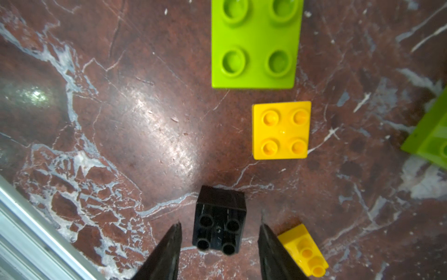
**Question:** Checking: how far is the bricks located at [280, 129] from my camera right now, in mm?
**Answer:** 93

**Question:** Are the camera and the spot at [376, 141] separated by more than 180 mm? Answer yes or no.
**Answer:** no

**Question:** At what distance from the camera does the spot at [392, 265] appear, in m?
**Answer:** 0.120

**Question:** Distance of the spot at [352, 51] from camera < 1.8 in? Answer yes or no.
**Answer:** no

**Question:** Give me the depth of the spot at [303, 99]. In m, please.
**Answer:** 0.098

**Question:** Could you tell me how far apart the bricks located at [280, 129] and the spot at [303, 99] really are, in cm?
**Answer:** 2.4

